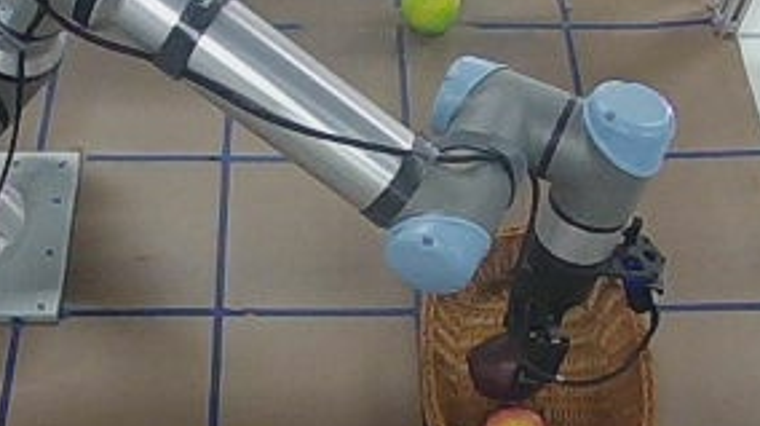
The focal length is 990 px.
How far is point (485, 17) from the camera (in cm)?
142.8
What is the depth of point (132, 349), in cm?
115.5
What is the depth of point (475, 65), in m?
0.841
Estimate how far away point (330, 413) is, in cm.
111.5
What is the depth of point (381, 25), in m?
1.417
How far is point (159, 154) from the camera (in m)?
1.301
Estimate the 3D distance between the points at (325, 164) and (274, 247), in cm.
46.3
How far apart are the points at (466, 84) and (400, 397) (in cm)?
39.9
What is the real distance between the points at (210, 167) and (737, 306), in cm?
67.5
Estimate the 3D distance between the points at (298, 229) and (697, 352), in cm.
49.8
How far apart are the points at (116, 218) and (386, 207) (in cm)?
57.0
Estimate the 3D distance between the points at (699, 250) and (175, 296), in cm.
64.6
